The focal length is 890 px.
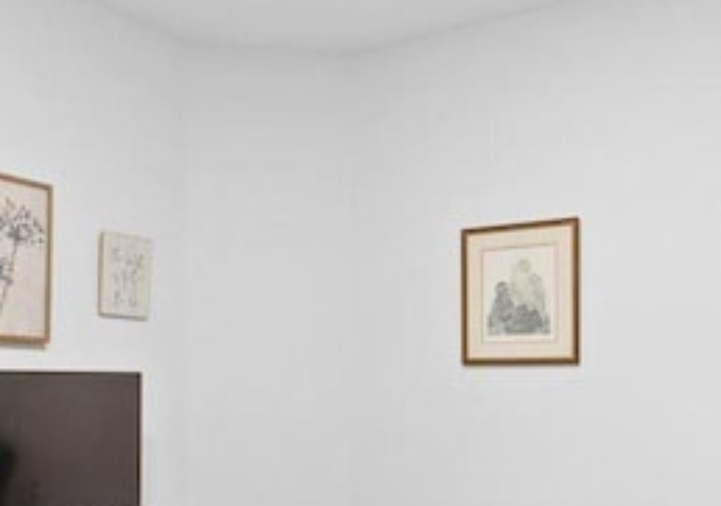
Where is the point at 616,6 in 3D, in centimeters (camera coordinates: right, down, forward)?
(102, -96, 383)

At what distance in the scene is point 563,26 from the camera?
3.95m

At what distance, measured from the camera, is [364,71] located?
4.49 m

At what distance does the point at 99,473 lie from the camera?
10.9 ft

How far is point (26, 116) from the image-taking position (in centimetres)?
356

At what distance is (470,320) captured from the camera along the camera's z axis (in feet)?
13.1

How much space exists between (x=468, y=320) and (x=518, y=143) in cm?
78

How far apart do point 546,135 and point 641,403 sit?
1.20 meters

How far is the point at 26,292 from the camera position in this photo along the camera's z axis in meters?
3.42

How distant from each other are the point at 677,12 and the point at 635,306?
1.14 meters

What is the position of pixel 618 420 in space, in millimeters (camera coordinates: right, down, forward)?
(1035, 685, 3577)

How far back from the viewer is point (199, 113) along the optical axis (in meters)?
4.39

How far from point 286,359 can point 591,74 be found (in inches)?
72.3

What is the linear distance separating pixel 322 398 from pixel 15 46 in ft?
6.68

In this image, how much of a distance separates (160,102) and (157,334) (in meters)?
1.07

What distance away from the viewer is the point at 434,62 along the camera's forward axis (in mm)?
4274

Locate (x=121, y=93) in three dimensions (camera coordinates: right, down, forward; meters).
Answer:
(-1.06, -0.68, 4.02)

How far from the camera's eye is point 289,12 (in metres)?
4.07

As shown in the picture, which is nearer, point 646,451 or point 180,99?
point 646,451

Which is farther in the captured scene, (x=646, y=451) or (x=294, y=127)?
(x=294, y=127)
